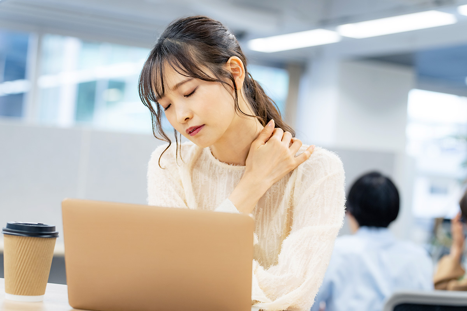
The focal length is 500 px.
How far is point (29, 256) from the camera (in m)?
0.891
